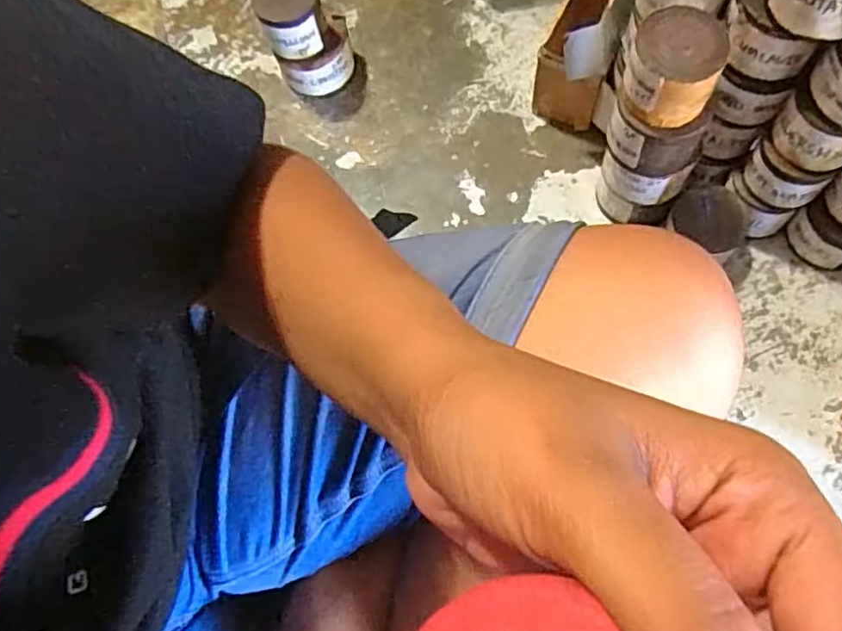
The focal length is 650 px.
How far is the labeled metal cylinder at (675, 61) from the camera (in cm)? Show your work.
Opposite edges: (673, 6), (673, 129)
Physical size ≈ 8.5 cm
Size in the image = 129 - 6 = 123 px
Depth = focal length * physical size / size in the image = 650 * 8.5 / 123 = 44.9 cm
